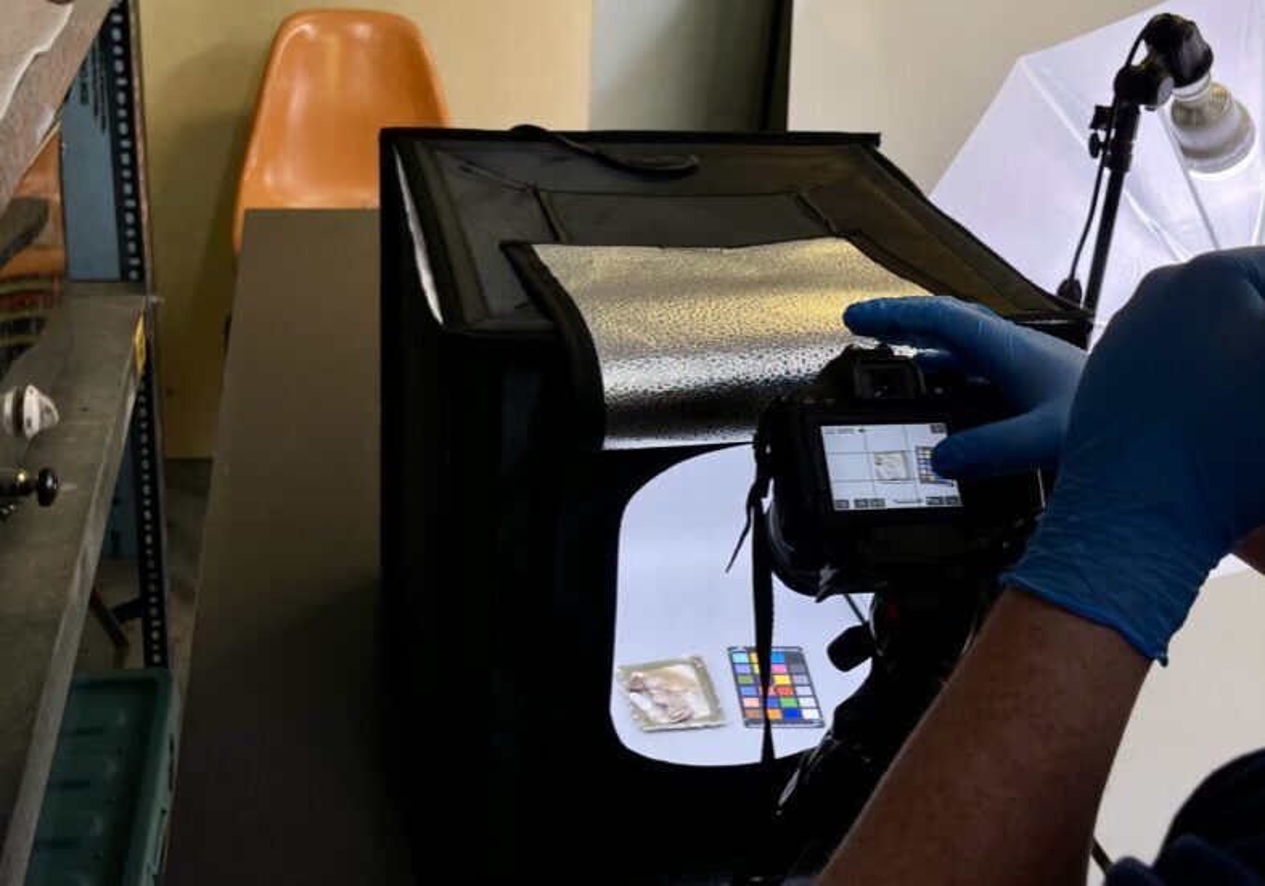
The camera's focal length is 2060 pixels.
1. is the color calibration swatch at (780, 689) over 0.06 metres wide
yes
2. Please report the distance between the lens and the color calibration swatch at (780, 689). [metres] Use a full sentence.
The color calibration swatch at (780, 689) sits 1.8 metres from the camera.
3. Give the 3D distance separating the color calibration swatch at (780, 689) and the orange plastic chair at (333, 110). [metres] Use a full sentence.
The real-world distance between the color calibration swatch at (780, 689) and the orange plastic chair at (333, 110) is approximately 2.6 metres.
